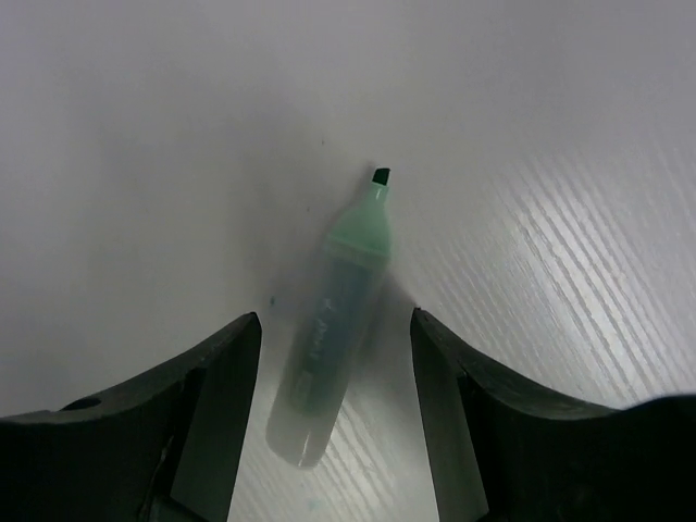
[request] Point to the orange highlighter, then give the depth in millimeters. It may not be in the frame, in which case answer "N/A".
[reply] N/A
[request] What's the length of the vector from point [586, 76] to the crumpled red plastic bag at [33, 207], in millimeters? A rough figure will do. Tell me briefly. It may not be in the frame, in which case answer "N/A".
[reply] N/A
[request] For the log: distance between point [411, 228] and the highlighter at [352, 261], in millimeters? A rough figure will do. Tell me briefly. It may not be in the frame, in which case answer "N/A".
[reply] Straight-line distance, point [411, 228] to the highlighter at [352, 261]: 23 millimetres.
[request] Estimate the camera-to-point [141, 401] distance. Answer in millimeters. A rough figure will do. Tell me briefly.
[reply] Point [141, 401] lies at roughly 73 millimetres from the camera.
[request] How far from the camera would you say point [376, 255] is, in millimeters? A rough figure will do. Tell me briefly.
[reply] The camera is separated from point [376, 255] by 146 millimetres.
